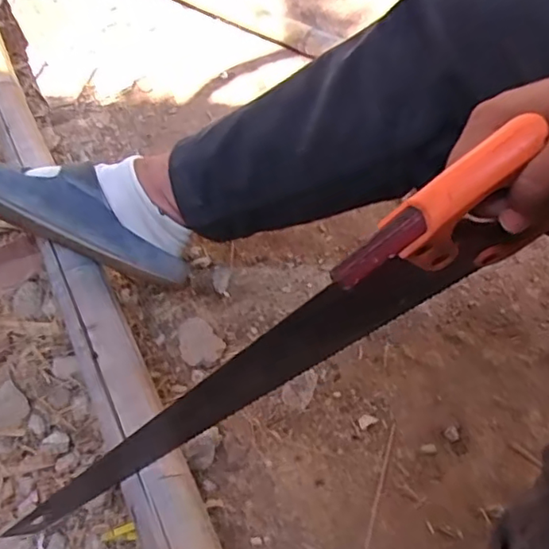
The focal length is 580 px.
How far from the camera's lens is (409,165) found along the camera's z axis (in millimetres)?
501

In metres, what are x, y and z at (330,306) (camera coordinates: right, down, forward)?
(0.037, 0.021, 0.382)

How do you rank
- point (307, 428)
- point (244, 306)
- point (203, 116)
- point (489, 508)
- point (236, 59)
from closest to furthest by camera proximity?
1. point (489, 508)
2. point (307, 428)
3. point (244, 306)
4. point (203, 116)
5. point (236, 59)

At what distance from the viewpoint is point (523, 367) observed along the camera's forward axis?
657 mm

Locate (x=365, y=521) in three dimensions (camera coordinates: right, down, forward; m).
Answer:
(0.092, 0.251, 0.587)

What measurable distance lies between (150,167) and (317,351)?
0.940 feet

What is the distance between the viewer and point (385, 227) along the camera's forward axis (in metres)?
0.36

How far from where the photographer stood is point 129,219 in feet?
1.99

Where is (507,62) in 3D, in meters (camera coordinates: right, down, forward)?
(0.172, -0.156, 0.426)

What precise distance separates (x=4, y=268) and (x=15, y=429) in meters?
0.22

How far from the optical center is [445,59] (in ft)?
1.45

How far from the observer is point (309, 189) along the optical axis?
52.6 cm

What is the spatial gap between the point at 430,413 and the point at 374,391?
0.07 metres

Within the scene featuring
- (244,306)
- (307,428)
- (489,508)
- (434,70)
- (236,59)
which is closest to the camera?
(434,70)

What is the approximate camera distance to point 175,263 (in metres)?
0.61

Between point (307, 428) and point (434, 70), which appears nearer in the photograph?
point (434, 70)

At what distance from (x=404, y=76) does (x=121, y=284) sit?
0.44 meters

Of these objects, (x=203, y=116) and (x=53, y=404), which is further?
(x=203, y=116)

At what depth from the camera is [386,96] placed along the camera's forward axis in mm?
468

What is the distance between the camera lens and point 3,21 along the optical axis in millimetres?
1250

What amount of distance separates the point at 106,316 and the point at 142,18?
78.4cm

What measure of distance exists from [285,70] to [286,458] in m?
0.64
